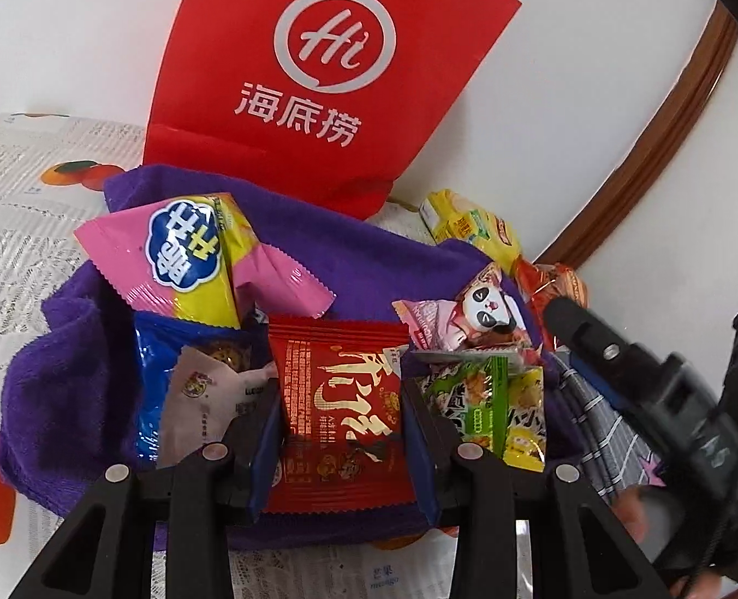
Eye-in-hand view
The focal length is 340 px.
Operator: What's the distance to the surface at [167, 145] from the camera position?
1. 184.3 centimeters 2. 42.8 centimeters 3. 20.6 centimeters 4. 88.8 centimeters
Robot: 3
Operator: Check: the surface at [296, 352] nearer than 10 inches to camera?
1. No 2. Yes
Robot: 2
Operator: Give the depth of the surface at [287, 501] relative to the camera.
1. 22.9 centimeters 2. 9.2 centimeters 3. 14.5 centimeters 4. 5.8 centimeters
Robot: 2
